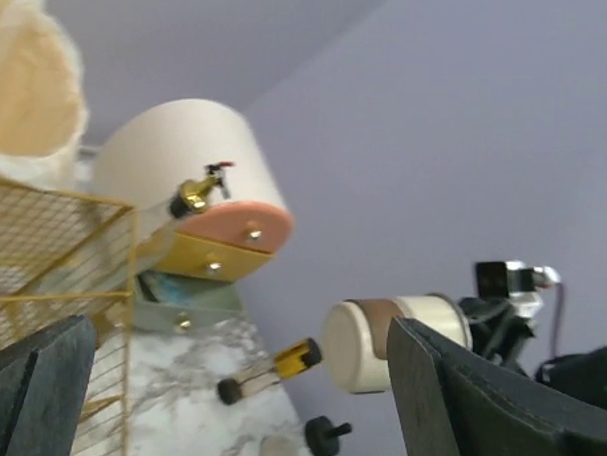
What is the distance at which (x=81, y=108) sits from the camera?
0.44m

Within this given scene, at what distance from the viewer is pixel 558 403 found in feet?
0.28

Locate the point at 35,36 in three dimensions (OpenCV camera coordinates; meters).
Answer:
(-0.238, -0.170, 0.453)

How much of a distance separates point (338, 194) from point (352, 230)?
0.07 meters

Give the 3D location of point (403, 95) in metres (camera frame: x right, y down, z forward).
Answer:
(0.161, -0.216, 0.884)

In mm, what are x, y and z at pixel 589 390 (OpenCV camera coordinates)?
(238, 136, 442)

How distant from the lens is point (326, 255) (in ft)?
3.08

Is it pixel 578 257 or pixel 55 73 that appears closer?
pixel 55 73

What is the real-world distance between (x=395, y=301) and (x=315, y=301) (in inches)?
22.83

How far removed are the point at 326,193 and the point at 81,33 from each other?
478mm

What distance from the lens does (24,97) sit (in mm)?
471

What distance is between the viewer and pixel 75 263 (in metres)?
0.48

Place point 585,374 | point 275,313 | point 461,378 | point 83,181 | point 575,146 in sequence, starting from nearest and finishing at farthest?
point 461,378
point 585,374
point 83,181
point 575,146
point 275,313

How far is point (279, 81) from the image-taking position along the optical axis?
3.139 ft

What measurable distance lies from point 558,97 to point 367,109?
0.29m

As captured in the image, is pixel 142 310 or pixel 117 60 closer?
pixel 142 310

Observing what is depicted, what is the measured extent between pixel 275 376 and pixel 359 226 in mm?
306

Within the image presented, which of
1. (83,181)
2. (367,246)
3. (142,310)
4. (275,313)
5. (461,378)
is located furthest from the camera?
(275,313)

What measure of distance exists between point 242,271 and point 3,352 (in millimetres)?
665

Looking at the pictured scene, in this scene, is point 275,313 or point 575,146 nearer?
point 575,146

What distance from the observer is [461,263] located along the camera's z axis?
845 millimetres

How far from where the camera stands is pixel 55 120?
1.461ft

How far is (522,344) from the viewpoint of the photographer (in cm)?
46.6
